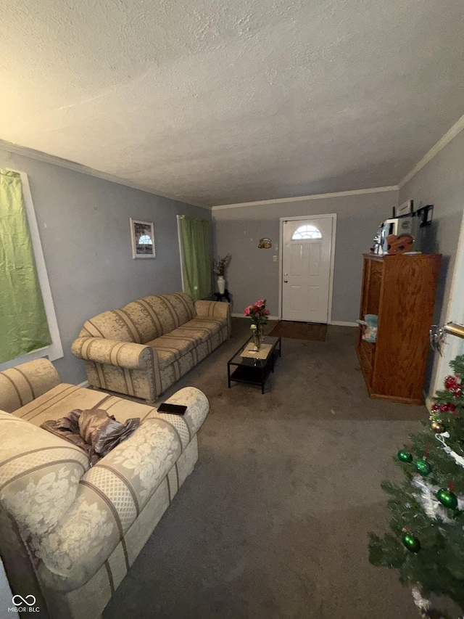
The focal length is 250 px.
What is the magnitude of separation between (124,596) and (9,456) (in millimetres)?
862

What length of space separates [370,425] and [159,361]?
1953 mm

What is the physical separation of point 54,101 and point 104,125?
341 mm

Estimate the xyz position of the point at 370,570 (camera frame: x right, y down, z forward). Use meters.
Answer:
(0.63, 1.18, 1.15)

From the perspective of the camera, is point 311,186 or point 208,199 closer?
point 311,186

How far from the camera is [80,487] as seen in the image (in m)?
0.95

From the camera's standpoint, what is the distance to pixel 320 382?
276cm

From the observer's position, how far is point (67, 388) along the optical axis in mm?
1903

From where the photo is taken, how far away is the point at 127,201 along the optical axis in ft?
10.5

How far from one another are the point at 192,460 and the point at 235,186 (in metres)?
3.36

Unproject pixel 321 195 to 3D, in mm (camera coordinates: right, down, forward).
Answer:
(1521, -1934, 4289)

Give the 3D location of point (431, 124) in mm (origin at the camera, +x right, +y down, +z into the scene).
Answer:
(1497, -1385, 1892)

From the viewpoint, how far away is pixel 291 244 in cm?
469

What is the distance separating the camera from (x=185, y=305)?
151 inches

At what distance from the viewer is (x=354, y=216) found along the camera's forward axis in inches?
164

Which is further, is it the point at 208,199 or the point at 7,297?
the point at 208,199

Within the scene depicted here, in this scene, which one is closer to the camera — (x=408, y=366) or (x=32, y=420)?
(x=32, y=420)

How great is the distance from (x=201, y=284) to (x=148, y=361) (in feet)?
8.38

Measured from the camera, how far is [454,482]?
751 millimetres

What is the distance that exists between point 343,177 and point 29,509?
3.98m

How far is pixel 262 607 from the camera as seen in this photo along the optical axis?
1.05 m

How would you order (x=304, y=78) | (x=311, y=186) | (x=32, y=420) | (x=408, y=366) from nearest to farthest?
(x=304, y=78), (x=32, y=420), (x=408, y=366), (x=311, y=186)

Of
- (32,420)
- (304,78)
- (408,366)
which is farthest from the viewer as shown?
(408,366)
